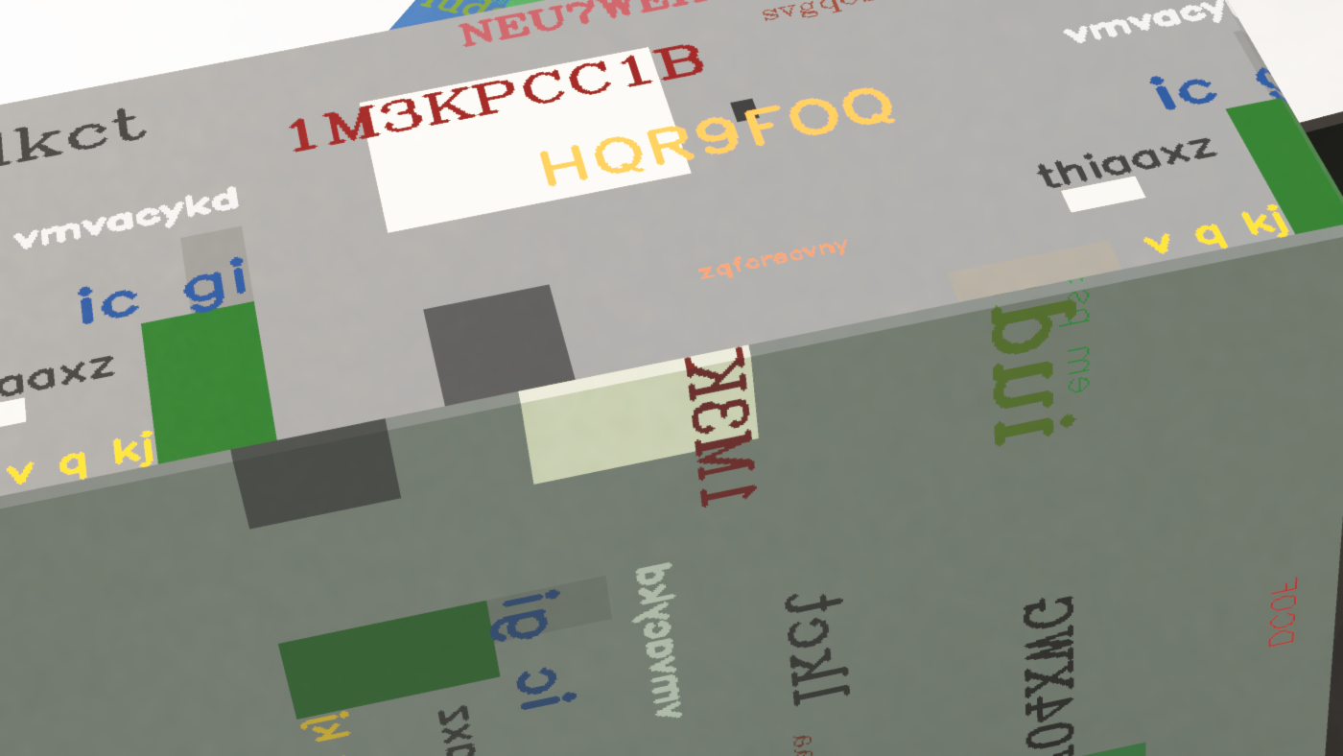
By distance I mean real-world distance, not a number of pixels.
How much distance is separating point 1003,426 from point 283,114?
0.08 meters

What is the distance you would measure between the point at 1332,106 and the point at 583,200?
377 mm

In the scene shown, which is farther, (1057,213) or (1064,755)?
(1064,755)

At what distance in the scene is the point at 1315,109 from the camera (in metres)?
0.66

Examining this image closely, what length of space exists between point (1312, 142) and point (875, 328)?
280mm

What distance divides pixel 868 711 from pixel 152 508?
0.08 metres

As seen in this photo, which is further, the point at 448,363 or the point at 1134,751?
the point at 1134,751

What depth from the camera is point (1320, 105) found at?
66.4 cm

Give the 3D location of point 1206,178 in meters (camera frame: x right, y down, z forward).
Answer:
(0.052, -0.019, 0.311)

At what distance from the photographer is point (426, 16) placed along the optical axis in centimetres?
58.4

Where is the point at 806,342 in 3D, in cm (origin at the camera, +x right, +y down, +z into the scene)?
(1.3, -0.3, 30.0)

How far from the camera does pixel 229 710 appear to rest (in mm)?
316

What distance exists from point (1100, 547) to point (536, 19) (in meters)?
0.08

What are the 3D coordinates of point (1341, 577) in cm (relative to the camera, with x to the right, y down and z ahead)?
(11.6, 3.5, 55.9)

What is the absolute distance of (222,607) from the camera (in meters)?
0.31

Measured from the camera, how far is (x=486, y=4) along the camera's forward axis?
1.921 feet

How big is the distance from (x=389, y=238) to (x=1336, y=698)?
0.27 meters

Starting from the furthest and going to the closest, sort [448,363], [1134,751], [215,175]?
[1134,751] → [215,175] → [448,363]

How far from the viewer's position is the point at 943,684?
33.4 cm

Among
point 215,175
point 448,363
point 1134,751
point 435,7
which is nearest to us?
point 448,363

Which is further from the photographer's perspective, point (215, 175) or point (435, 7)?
point (435, 7)

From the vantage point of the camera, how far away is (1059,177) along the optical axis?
0.31 metres

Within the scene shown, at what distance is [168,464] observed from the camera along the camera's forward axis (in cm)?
29.4
